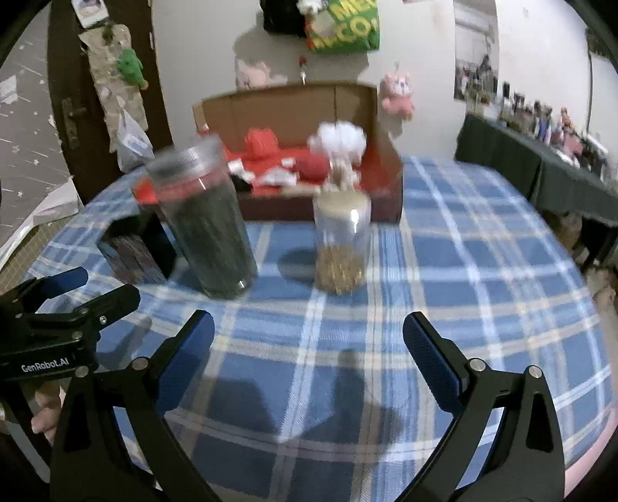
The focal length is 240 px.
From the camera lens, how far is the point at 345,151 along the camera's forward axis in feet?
1.145

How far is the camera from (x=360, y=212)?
0.487 feet

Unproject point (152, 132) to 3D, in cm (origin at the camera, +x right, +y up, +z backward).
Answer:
(-95.6, 70.4, -112.3)

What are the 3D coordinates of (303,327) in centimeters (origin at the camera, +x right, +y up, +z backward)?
(-0.2, -6.1, -17.1)

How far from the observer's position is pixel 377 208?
0.242m

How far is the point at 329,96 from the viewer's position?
1.260 feet

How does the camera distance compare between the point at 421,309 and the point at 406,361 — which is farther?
the point at 421,309

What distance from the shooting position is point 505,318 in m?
0.147

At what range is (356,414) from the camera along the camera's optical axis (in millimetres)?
118

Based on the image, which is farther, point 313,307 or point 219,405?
point 313,307

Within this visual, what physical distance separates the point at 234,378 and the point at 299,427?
57 mm

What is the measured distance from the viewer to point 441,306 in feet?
0.559

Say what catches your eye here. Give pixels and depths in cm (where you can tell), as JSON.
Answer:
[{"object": "white pouf", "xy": [342, 139], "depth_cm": 34.6}, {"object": "dark side table", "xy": [541, 170]}]

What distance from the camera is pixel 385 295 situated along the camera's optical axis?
186 mm

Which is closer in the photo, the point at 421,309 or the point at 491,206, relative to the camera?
the point at 421,309

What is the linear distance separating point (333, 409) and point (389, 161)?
0.271 meters

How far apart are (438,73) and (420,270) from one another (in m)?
1.266

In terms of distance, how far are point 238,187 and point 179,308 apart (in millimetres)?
172
